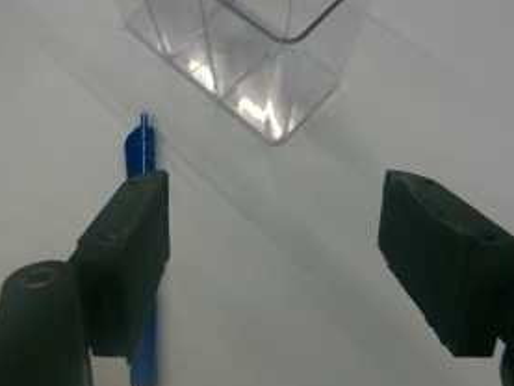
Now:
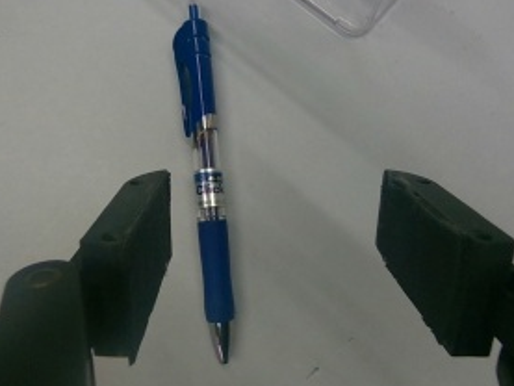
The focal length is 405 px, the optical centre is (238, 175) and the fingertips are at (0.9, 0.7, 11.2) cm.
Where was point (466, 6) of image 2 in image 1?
[363, 126]
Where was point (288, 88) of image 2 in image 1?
[218, 185]
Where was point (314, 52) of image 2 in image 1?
[241, 156]
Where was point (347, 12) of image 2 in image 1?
[269, 124]
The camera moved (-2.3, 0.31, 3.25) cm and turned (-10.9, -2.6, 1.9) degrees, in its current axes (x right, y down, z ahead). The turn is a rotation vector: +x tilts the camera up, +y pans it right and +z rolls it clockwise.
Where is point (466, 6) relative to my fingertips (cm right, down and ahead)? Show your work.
Same point in image 1: (363, 126)
Lens distortion: small
Without the rotation = (363, 126) rotated by (10.9, 2.6, -1.9) degrees = (386, 39)
Shift in x = 386 - 466 = -80 px
Pixels from centre = 386 - 238 = 148 px
Depth = (focal length * move right - pixels from centre * move ahead) / shift = (405 * (-2.3) - 148 * 3.25) / (-80) = (-931.5 - 481) / (-80) = -1412.5 / (-80) = 17.7 cm
Right of the camera = (x - centre x) * depth / focal length = (466 - 238) * 17.7 / 405 = 10.0 cm
Down from the camera = (y - centre y) * depth / focal length = (6 - 175) * 17.7 / 405 = -7.4 cm
From the fingertips = (right, down, depth) - fingertips = (10.0, -7.4, 17.7) - (0.9, 0.7, 11.2) = (9.1, -8.1, 6.5) cm
Would the fingertips close on that exact spot? no
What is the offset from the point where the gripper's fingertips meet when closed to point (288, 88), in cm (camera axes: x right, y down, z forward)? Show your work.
Same point in image 1: (218, 185)
Lens distortion: small
Without the rotation = (218, 185) rotated by (10.9, 2.6, -1.9) degrees = (235, 108)
Shift in x = 235 - 288 = -53 px
Pixels from centre = 235 - 238 = -3 px
Depth = (focal length * move right - pixels from centre * move ahead) / shift = (405 * (-2.3) - (-3) * 3.25) / (-53) = (-931.5 - (-9.75)) / (-53) = -921.75 / (-53) = 17.4 cm
Right of the camera = (x - centre x) * depth / focal length = (288 - 238) * 17.4 / 405 = 2.1 cm
Down from the camera = (y - centre y) * depth / focal length = (88 - 175) * 17.4 / 405 = -3.7 cm
From the fingertips = (right, down, depth) - fingertips = (2.1, -3.7, 17.4) - (0.9, 0.7, 11.2) = (1.2, -4.4, 6.2) cm
Would the fingertips close on that exact spot? no
